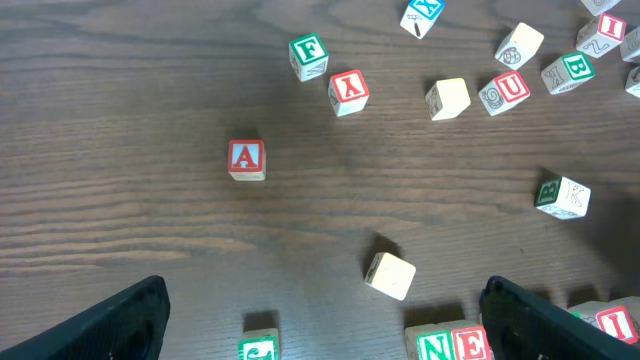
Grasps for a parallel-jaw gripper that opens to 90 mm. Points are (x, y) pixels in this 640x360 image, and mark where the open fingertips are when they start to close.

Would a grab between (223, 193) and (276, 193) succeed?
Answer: No

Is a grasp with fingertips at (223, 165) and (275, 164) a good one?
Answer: Yes

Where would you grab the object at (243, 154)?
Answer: [[221, 165], [278, 163]]

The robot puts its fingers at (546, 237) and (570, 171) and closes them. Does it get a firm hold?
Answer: Yes

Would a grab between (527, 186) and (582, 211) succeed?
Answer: Yes

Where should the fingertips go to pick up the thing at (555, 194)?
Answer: [[548, 231], [565, 175]]

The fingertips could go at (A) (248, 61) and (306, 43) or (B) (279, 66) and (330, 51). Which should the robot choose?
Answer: B

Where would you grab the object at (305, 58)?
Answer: [[285, 73], [330, 55]]

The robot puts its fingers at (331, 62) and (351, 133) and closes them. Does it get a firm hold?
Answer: No

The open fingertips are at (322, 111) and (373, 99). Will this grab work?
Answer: Yes

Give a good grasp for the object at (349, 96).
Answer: [[313, 108], [377, 89]]

